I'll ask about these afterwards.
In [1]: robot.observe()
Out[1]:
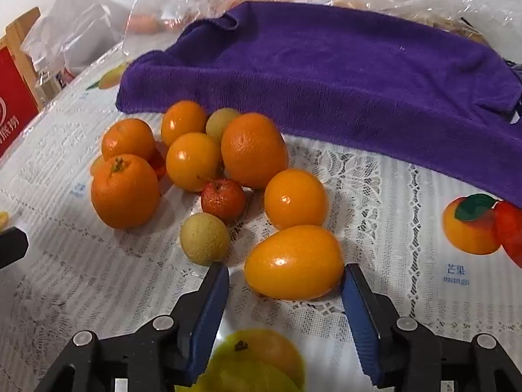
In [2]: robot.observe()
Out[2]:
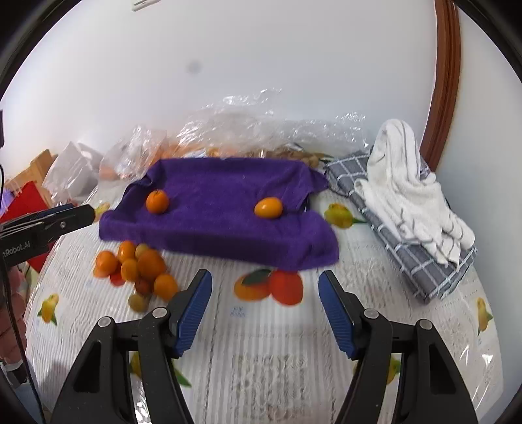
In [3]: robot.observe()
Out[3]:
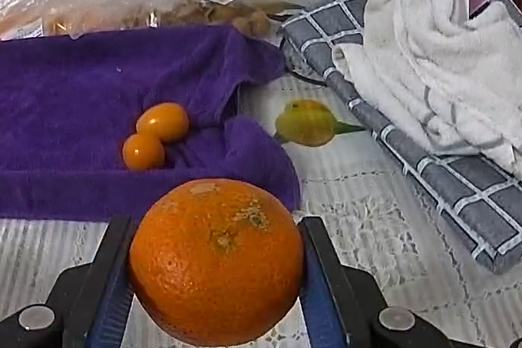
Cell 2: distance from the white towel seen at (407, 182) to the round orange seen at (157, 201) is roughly sixteen inches
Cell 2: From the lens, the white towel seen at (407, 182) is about ten inches away.
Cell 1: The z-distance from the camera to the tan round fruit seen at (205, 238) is five inches.
